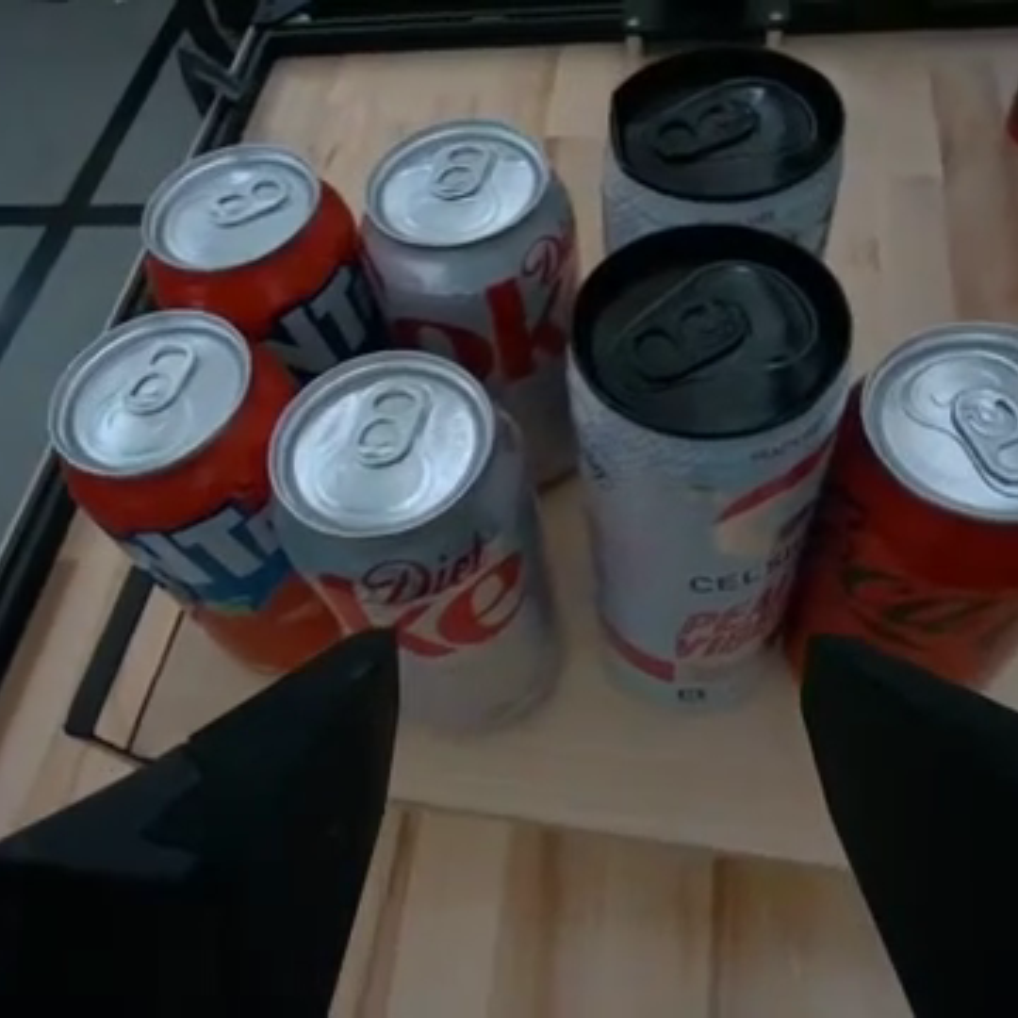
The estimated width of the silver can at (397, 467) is 0.06 metres.
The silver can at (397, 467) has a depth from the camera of 0.21 metres.
